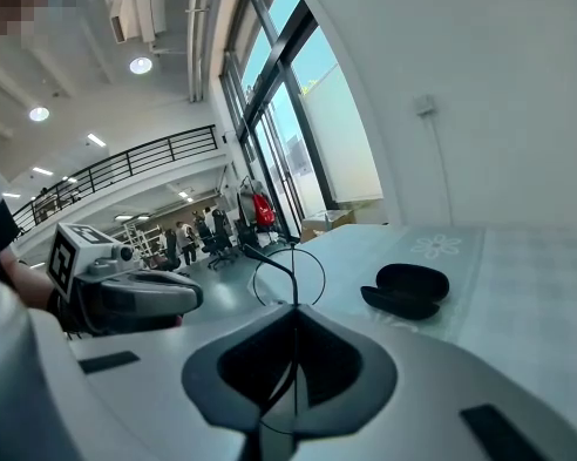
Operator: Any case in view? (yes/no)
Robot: yes
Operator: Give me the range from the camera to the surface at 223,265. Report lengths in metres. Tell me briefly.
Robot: I'd say 3.68m.
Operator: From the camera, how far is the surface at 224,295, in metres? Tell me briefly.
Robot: The camera is 2.43m from the surface at 224,295.
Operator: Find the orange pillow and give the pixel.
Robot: I can't tell, because I don't see any orange pillow.
